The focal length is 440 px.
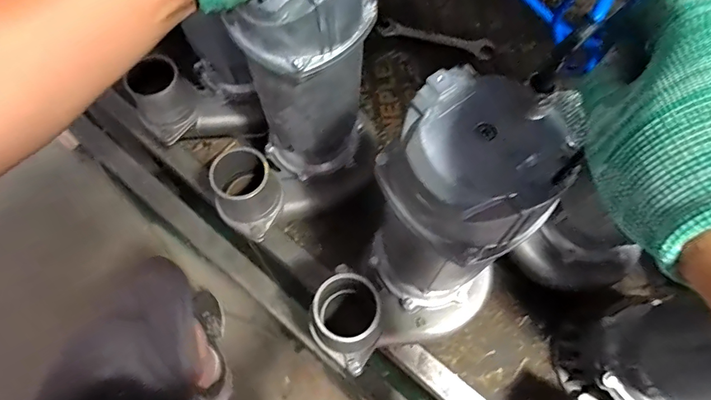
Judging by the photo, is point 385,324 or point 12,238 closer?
point 385,324

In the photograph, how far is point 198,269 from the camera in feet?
4.946

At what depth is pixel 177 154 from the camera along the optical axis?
0.748 m

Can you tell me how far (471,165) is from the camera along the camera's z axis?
0.957ft

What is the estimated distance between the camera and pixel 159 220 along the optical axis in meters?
1.545

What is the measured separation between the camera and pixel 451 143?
0.299 meters

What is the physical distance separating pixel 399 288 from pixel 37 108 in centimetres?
40.9

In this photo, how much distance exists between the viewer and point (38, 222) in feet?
4.644

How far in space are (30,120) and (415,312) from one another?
425mm

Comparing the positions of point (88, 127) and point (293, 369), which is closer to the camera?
point (88, 127)

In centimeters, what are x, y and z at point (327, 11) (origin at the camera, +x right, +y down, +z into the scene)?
(-2.4, -16.0, 37.0)

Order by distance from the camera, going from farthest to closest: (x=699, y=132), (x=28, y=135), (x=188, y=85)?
(x=188, y=85), (x=28, y=135), (x=699, y=132)

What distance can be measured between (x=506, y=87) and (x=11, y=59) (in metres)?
0.307

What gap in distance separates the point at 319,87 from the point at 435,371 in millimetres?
411

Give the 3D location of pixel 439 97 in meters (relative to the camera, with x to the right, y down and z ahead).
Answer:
(0.060, -0.073, 0.312)

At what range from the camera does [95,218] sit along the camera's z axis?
1486 millimetres

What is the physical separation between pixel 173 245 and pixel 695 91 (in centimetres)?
158.8

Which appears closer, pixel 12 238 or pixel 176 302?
pixel 176 302

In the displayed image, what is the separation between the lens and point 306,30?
0.374m

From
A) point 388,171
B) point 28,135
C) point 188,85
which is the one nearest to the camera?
point 28,135

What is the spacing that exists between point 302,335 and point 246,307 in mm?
843

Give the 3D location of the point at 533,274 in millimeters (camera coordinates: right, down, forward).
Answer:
(239, 100, 585)

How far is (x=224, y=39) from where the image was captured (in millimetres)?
623
